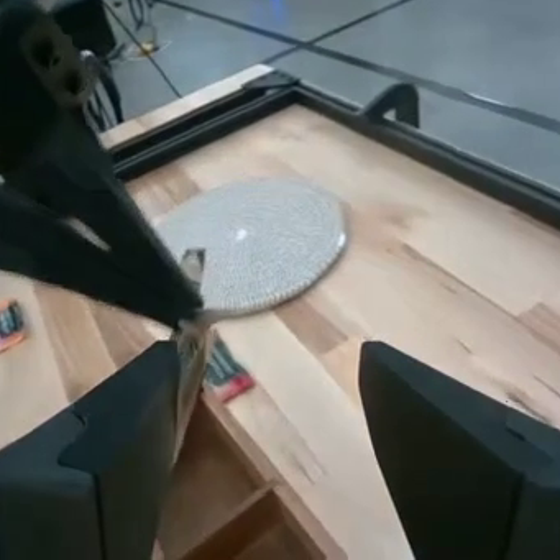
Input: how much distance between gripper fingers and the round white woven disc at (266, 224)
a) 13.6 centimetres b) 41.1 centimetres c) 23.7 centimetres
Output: b
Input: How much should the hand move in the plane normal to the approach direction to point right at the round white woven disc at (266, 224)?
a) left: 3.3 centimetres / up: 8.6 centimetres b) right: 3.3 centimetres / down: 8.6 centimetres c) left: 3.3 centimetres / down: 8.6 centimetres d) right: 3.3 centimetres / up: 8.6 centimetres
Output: b
